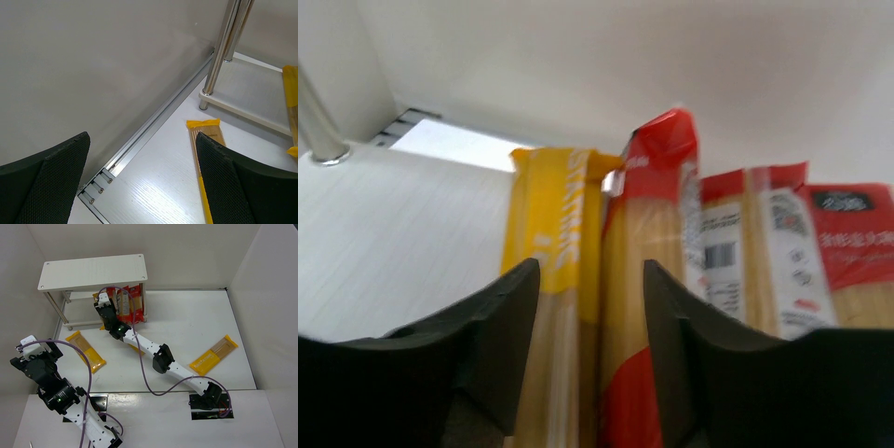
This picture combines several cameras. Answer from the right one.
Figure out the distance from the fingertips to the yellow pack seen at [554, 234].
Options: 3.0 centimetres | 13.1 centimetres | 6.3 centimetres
6.3 centimetres

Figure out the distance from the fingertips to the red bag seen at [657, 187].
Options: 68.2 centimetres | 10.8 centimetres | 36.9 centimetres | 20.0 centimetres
10.8 centimetres

